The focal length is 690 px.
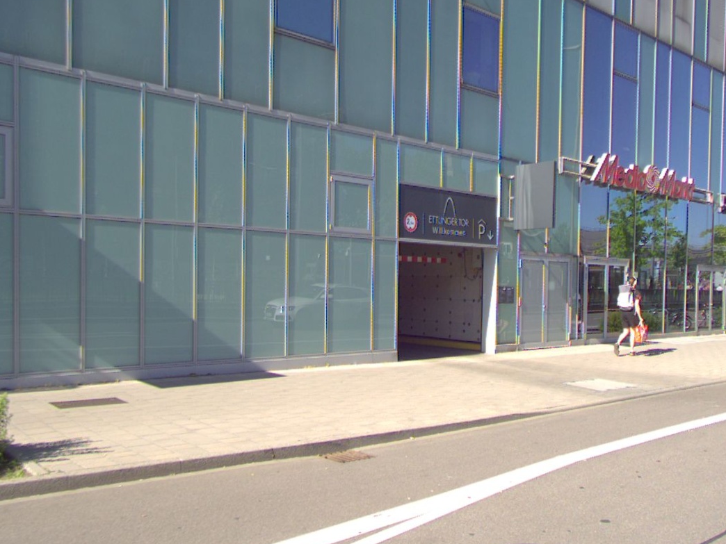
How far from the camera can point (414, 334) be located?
19.7m

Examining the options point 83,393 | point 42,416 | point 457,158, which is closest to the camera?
point 42,416

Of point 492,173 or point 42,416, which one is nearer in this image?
point 42,416

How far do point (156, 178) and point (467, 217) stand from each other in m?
7.45

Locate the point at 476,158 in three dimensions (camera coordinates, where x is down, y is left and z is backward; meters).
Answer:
(-2.55, -2.67, -16.25)

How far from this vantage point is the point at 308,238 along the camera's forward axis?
13.2 metres

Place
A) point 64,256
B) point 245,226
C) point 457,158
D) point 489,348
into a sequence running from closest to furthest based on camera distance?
point 64,256 < point 245,226 < point 457,158 < point 489,348

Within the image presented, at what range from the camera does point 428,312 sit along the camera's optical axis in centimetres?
1922

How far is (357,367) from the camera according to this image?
1289 cm

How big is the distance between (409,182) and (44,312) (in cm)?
777

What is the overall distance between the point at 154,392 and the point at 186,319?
1978 mm

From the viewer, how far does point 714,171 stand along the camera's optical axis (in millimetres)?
24160

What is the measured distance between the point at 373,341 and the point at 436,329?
5122mm

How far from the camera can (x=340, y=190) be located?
13.7 m

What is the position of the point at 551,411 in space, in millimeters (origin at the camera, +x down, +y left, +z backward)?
(1953, -2745, -9930)

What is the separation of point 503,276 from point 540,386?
215 inches

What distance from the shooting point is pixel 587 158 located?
1890 cm

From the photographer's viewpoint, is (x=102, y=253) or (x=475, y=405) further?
(x=102, y=253)

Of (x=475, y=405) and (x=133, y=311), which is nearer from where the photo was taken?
(x=475, y=405)

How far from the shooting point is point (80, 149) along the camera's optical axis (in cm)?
1050

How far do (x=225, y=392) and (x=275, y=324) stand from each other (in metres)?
2.88

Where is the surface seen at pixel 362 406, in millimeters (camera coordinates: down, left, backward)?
(1761, -1, -9295)

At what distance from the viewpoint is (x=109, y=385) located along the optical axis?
10.1 meters
